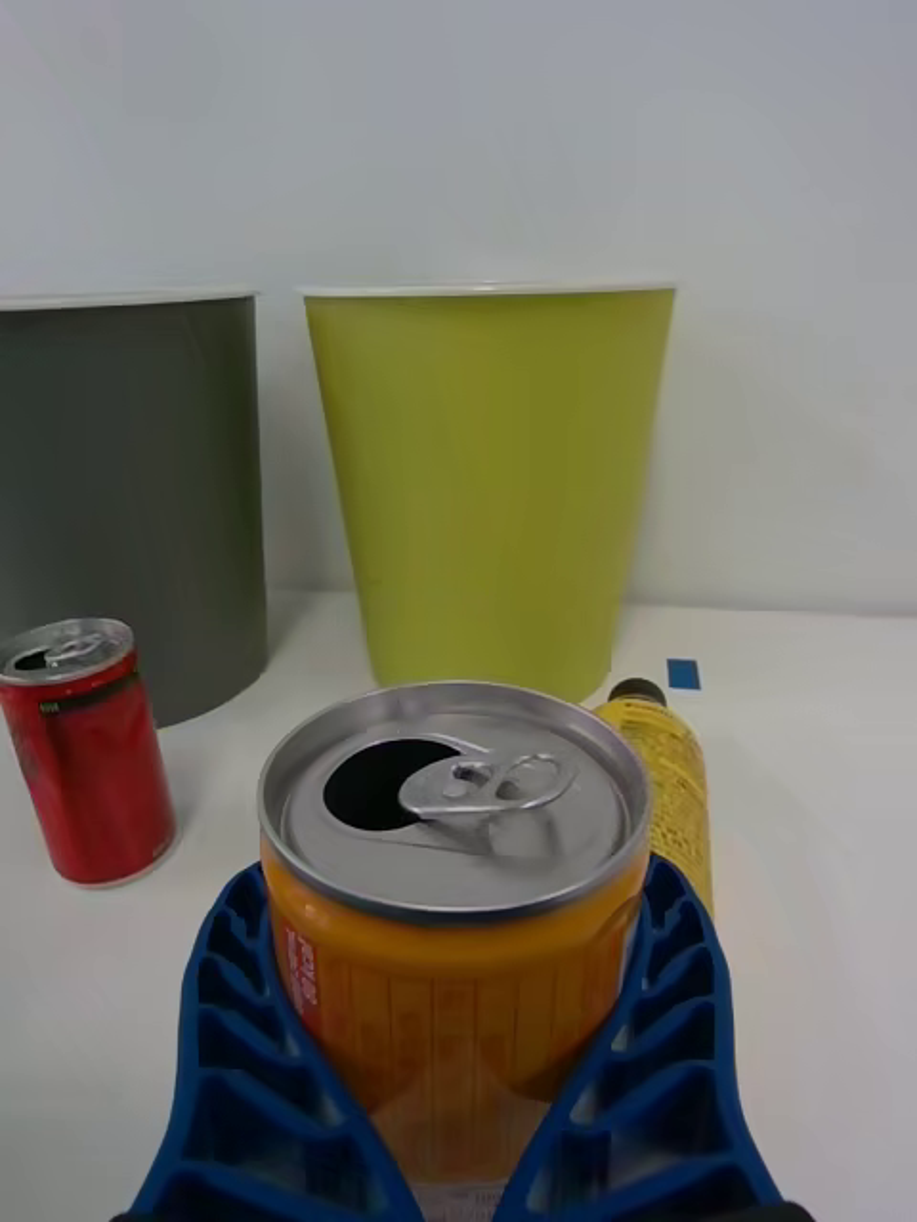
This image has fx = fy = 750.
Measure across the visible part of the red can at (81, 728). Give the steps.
True size: about 11.2 cm
Opposite edges: (56, 622), (117, 881)
Apparent size = sqrt((117 - 56)^2 + (881 - 622)^2) = 266 px
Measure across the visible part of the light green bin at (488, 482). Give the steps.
True size: about 16.3 cm
Opposite edges: (341, 493), (640, 493)
Apparent size = 640 - 341 = 299 px
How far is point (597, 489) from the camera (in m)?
0.38
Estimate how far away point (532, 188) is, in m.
0.45
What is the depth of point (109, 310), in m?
0.32
